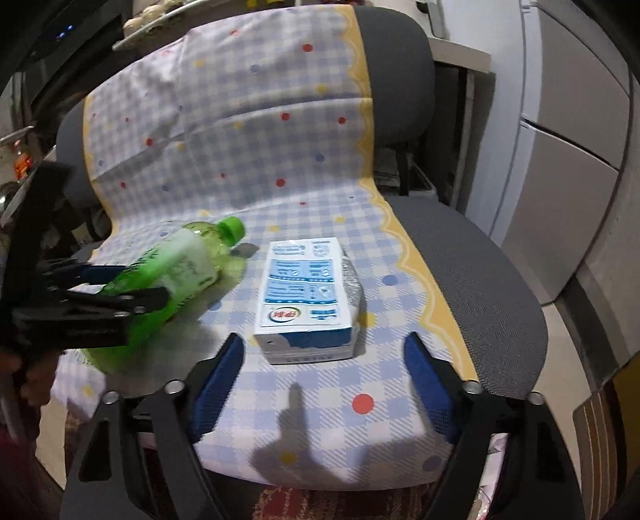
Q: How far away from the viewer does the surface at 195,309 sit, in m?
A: 0.218 m
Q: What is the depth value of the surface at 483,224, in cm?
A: 51.2 cm
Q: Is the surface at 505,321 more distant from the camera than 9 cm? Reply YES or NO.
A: YES
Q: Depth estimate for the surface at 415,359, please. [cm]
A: 9.5 cm
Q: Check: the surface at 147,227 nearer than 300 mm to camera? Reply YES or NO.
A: NO
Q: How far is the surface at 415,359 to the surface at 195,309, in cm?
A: 20.4 cm
